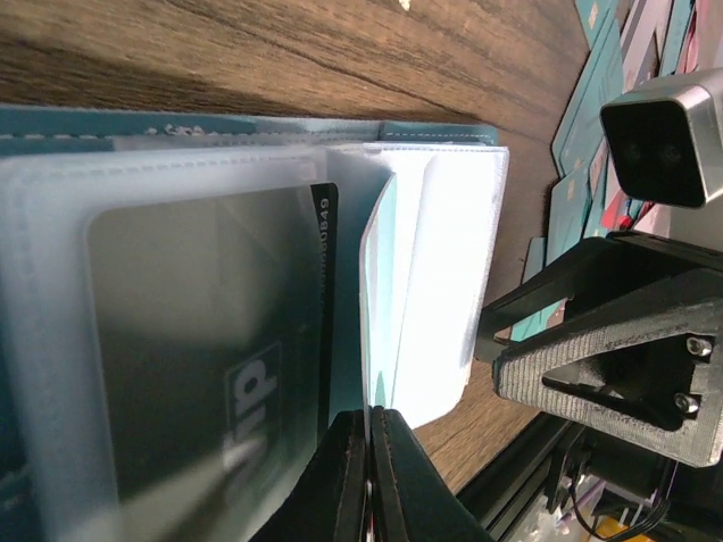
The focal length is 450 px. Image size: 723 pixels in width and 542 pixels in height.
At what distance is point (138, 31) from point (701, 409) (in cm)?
18.4

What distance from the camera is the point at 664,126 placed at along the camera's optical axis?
6.04 inches

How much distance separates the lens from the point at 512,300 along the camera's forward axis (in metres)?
0.179

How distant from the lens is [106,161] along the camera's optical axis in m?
0.064

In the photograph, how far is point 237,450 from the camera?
0.094 m

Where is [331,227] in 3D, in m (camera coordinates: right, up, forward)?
(-0.007, 0.010, 0.099)

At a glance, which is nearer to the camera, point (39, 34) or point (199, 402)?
point (39, 34)

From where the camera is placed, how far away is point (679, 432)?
14.6 centimetres

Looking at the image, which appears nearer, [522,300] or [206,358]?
[206,358]

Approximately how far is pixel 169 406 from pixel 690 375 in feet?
0.514

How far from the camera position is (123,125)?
7.1 centimetres

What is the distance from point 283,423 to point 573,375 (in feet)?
0.385

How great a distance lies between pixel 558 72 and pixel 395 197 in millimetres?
139

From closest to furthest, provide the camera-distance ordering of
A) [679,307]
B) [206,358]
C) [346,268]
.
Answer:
[206,358], [346,268], [679,307]

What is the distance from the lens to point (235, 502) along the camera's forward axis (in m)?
0.097

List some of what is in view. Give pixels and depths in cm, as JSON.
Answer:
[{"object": "black card", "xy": [202, 340], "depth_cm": 8.1}]

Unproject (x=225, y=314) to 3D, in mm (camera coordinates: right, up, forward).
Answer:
(-25, -8, 84)

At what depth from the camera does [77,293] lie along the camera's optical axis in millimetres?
62
